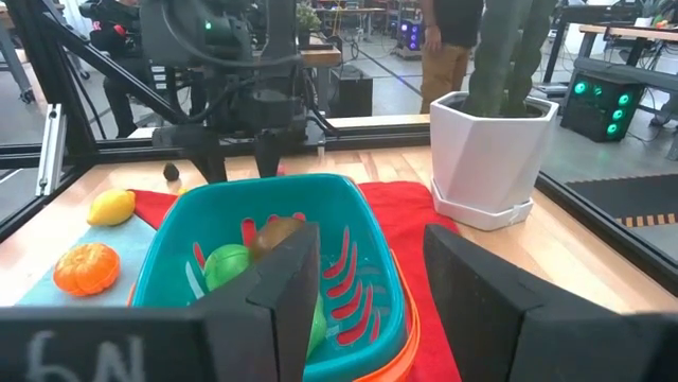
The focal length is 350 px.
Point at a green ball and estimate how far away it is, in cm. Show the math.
Location: (227, 263)
Endpoints: (204, 275), (247, 250)
Size in pixels = √((247 − 204)² + (275 − 250)²) = 50 px
Real size ≈ 4.3 cm
Distance from the camera = focal length × real size / size in pixels = 350 × 4.3 / 50 = 30.1 cm
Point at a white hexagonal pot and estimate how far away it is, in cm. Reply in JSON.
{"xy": [488, 150], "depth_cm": 37.4}
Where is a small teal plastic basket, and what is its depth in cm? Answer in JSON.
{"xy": [210, 216], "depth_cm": 33.7}
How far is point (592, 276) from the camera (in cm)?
35.2
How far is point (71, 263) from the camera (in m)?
0.33
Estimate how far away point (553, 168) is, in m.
2.61
